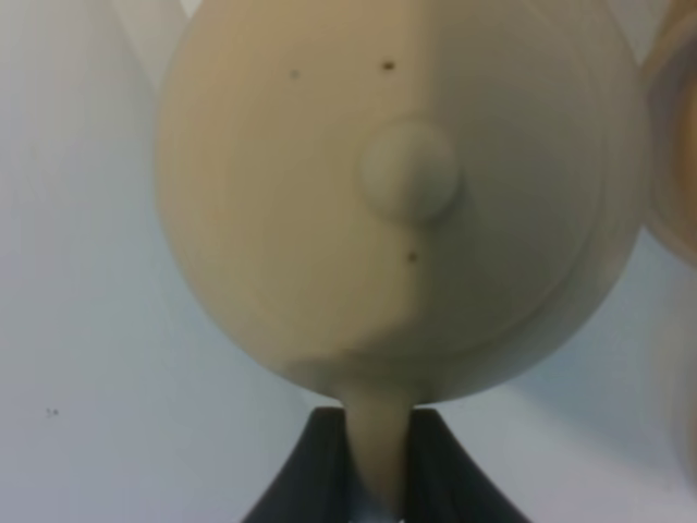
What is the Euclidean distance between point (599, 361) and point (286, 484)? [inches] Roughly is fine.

6 in.

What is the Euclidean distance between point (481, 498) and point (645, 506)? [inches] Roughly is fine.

6 in.

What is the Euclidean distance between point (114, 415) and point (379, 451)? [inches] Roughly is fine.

7 in.

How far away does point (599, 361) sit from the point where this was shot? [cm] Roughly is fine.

21 cm.

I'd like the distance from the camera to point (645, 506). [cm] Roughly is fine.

22 cm.

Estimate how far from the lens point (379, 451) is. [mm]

105 mm.

